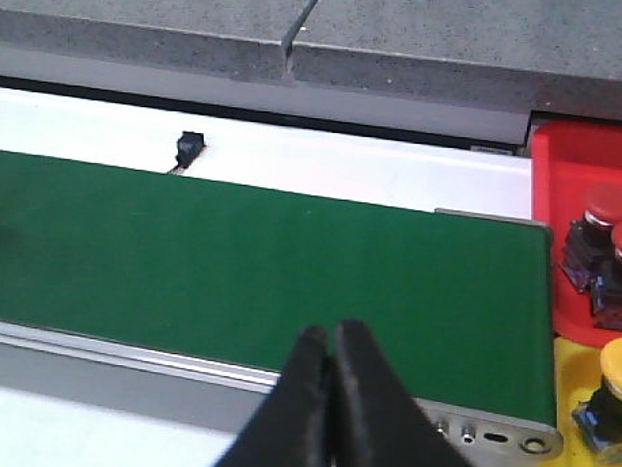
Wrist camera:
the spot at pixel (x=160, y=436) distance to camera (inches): 16.5
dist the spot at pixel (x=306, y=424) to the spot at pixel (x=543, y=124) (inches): 22.0
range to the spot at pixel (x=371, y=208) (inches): 18.1
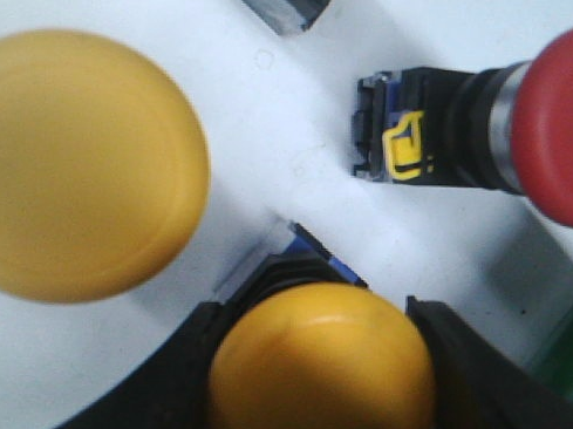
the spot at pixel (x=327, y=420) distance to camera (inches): 3.7
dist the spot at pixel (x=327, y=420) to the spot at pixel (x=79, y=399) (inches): 3.6
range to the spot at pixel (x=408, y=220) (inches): 7.1
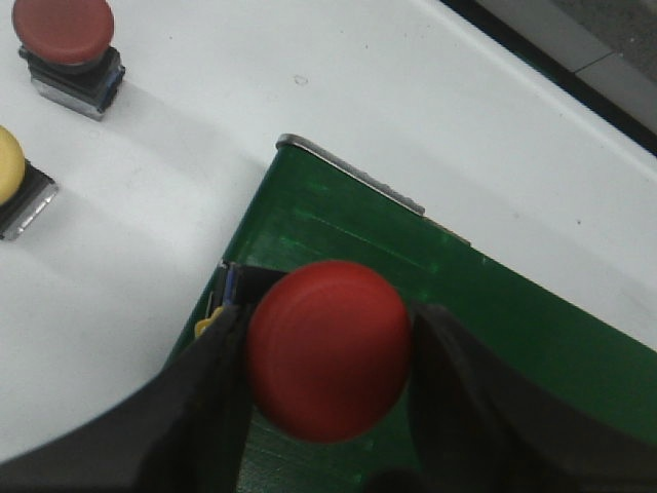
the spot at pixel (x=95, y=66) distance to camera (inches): 9.3
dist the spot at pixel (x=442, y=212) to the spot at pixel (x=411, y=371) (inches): 9.3
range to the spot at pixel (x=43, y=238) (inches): 10.2
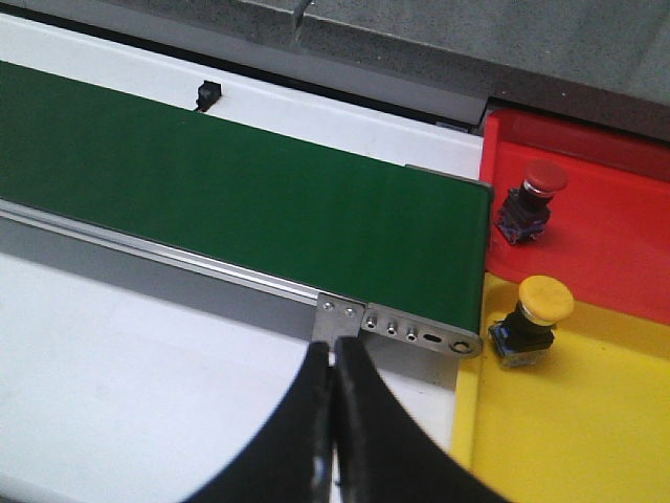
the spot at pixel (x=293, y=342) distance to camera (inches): 15.7
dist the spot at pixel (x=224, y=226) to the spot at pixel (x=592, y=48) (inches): 18.1
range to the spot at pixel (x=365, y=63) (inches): 22.3
